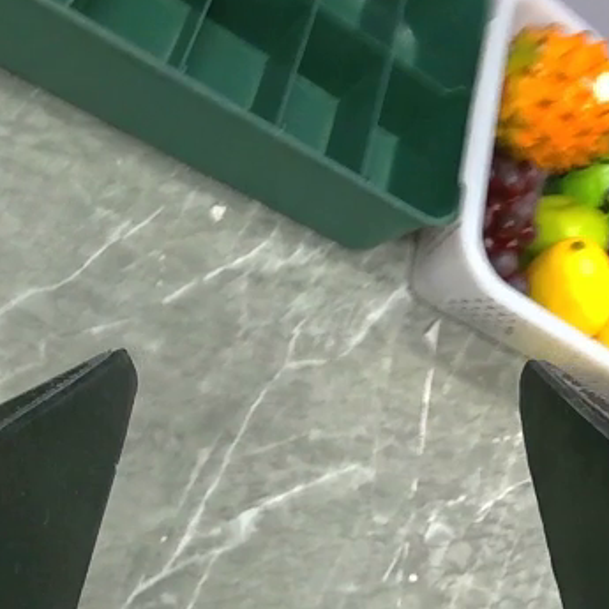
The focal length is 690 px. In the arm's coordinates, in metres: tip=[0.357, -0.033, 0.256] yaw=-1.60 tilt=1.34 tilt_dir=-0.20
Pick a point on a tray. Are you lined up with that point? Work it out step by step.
Tray: pixel (323, 103)
Going straight down, the gripper lands at: (53, 481)
Offset right in the picture: about 0.124 m
Offset up in the picture: about 0.257 m
Picture right, in the arm's axes = (cos(yaw), sin(yaw)) = (cos(-1.60), sin(-1.60)) = (-0.029, -1.000)
Picture up, in the arm's axes = (-sin(yaw), cos(yaw)) = (1.000, -0.029)
Move = offset right * picture right + offset up * picture up = 0.124 * (-0.029, -1.000) + 0.257 * (1.000, -0.029) = (0.253, -0.131) m
Target = tip + move = (0.357, -0.033) + (0.253, -0.131) = (0.610, -0.164) m
Length of the move = sqrt(0.253^2 + (-0.131)^2) = 0.285 m
Lined up (within 0.02 m)? 0.285 >= 0.02, so no
